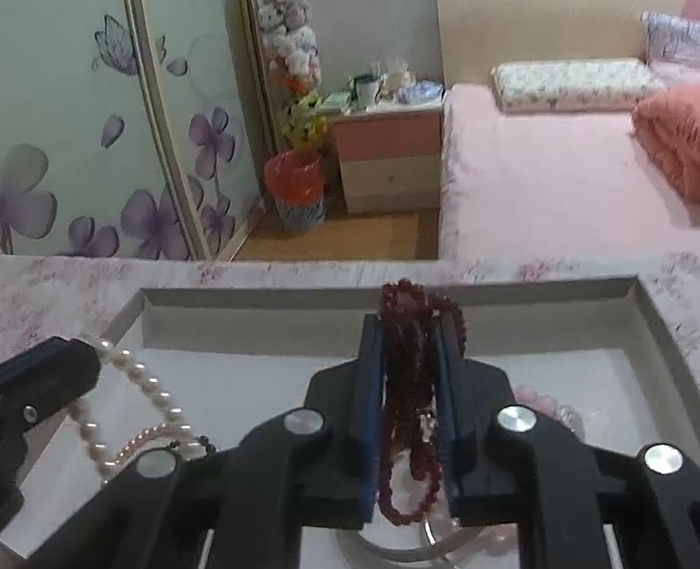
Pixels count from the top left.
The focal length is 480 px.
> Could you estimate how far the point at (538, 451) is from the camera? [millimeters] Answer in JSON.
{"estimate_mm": 70}
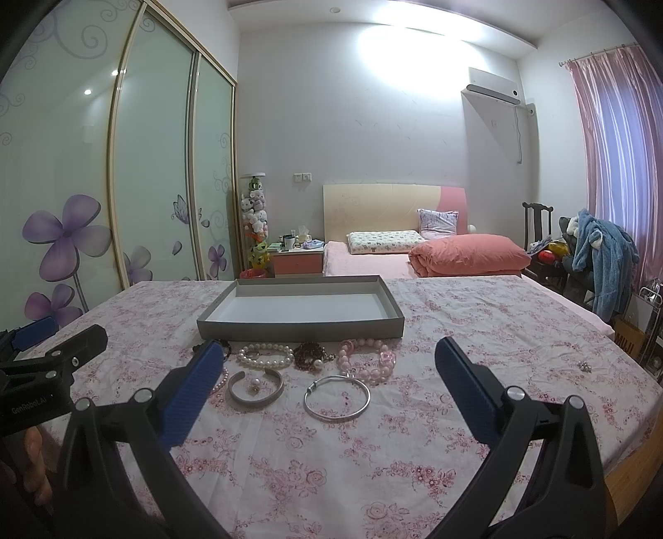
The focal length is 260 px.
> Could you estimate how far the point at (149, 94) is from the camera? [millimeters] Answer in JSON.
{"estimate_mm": 889}
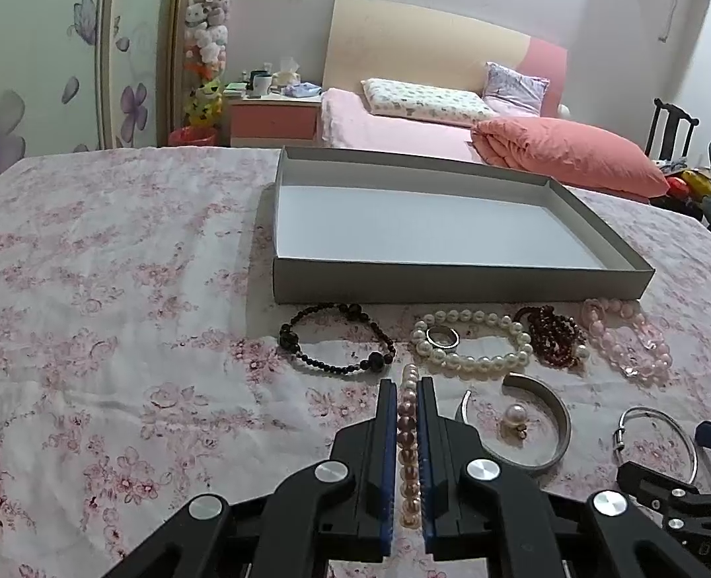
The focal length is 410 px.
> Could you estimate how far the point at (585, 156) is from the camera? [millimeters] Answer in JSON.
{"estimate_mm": 1196}
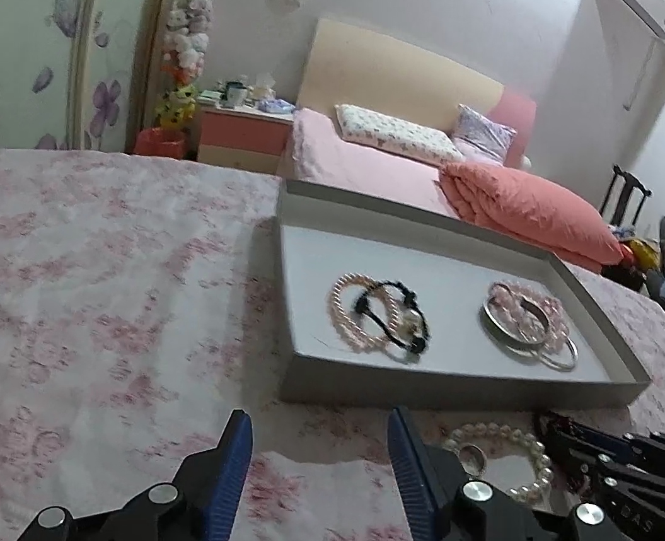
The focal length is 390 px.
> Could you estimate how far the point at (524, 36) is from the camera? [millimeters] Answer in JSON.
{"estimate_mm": 1930}
